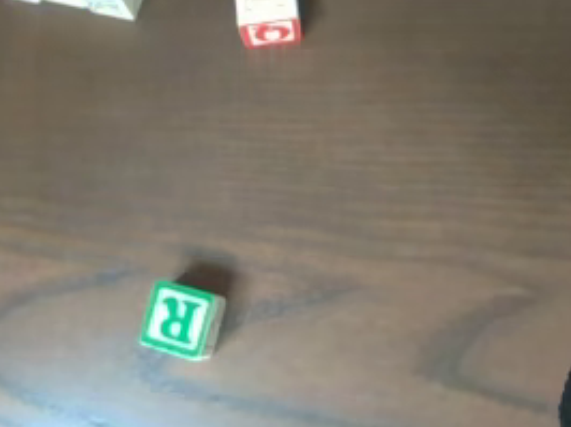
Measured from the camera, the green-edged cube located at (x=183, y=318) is 31 cm away.
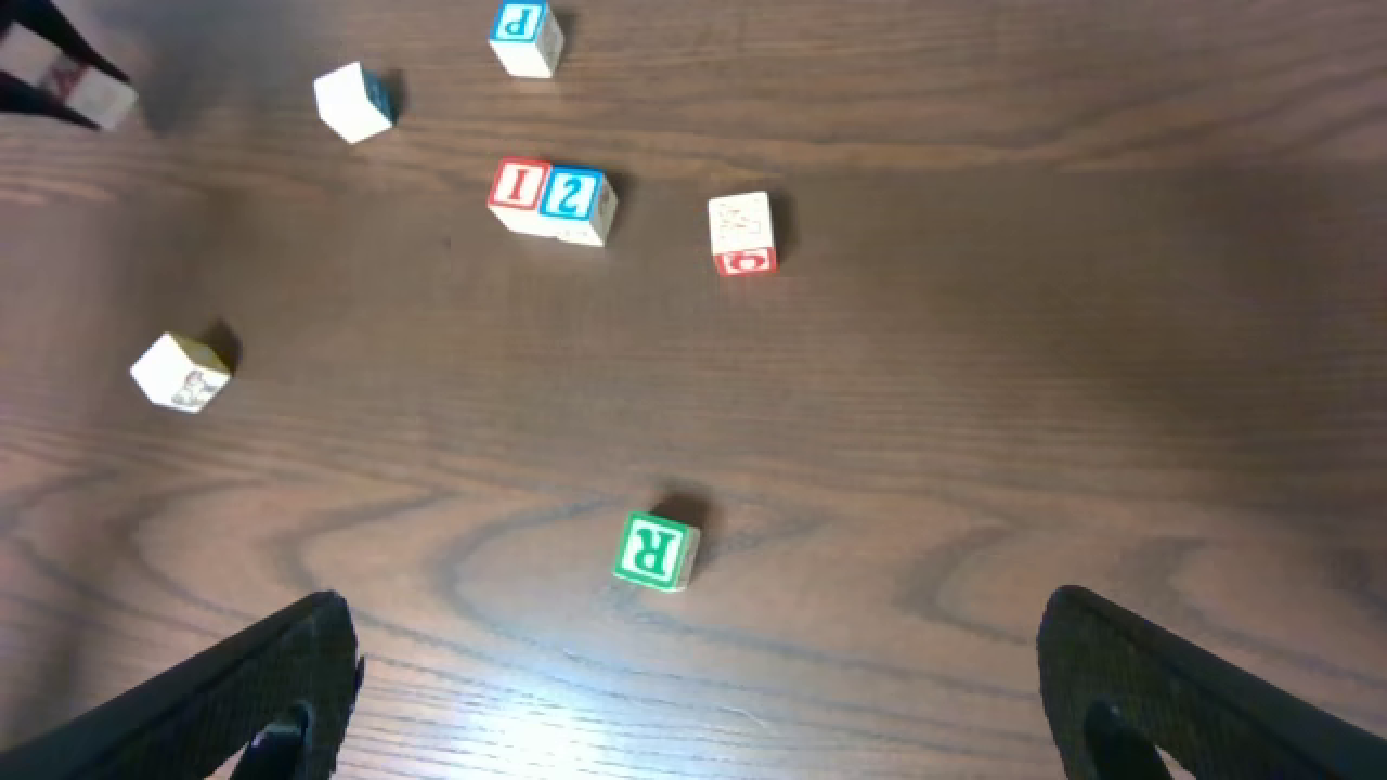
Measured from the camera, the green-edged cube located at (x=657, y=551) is 31 cm away.
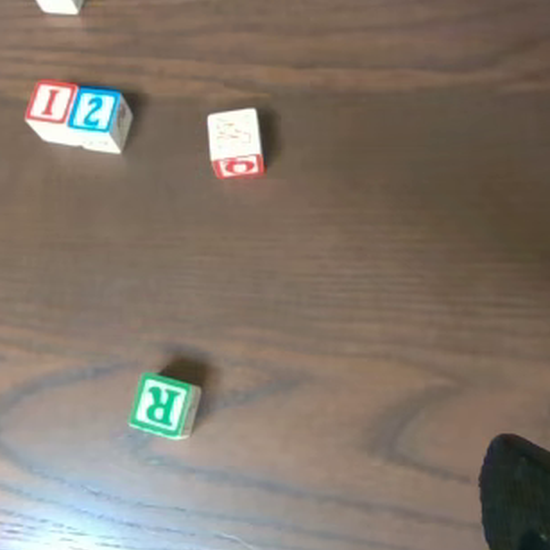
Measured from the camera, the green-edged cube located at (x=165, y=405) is 31 cm away.
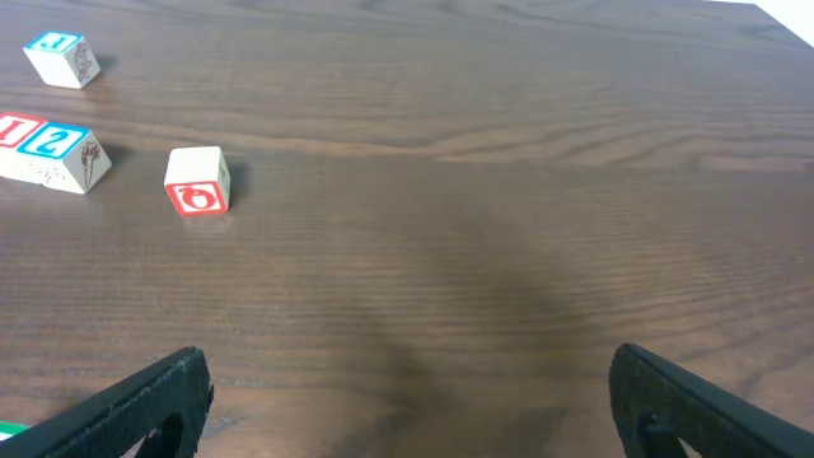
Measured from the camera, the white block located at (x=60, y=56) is 31 cm away.
